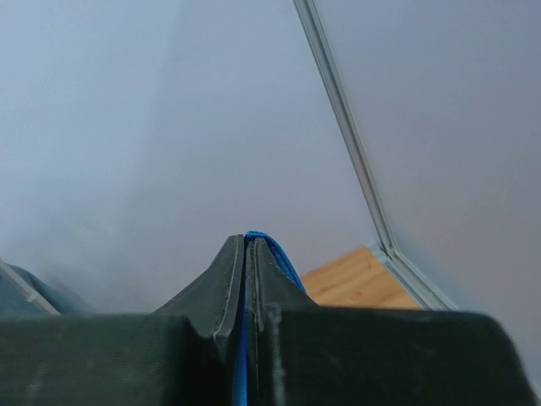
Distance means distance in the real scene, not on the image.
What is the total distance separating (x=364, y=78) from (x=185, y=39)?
13.74 inches

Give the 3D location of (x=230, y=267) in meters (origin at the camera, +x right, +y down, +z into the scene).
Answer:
(-0.011, 0.018, 0.108)

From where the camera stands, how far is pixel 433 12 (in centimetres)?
45.1

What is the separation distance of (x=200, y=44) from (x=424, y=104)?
435 mm

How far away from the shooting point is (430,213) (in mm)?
732

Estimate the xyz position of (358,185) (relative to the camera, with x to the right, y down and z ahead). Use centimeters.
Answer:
(21.3, -4.4, 96.9)

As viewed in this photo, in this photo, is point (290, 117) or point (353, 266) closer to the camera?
point (290, 117)

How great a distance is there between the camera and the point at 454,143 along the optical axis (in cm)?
54.7

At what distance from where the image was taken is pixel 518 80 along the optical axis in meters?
0.386

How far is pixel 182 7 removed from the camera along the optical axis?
28.19 inches

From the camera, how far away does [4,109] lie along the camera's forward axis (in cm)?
71.0

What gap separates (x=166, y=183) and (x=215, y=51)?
0.299m

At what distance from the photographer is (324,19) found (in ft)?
2.491

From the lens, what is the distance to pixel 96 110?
751mm

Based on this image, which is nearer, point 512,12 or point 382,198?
point 512,12

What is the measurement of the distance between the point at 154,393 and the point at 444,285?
0.901 meters

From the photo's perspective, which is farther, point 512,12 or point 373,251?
point 373,251

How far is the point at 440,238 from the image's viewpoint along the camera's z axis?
738 mm

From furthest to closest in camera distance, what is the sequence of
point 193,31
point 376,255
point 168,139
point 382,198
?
1. point 376,255
2. point 382,198
3. point 168,139
4. point 193,31

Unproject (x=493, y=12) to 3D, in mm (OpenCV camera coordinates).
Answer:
(207, -178, 372)

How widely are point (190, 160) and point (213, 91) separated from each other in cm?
15.7

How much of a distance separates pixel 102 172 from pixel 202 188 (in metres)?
0.220

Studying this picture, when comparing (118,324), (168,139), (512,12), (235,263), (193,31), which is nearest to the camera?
(118,324)
